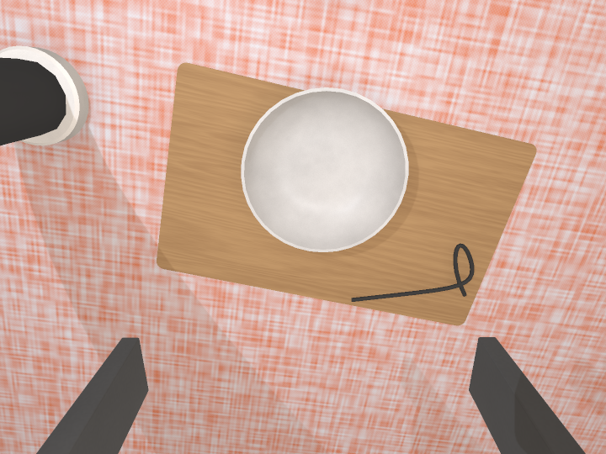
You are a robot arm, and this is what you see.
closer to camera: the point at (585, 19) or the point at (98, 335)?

point at (585, 19)

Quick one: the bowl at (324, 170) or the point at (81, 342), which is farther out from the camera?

point at (81, 342)

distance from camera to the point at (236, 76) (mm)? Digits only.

396

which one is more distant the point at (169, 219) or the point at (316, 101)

point at (169, 219)

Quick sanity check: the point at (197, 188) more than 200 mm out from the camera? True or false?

true

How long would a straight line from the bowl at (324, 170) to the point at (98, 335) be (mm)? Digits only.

342

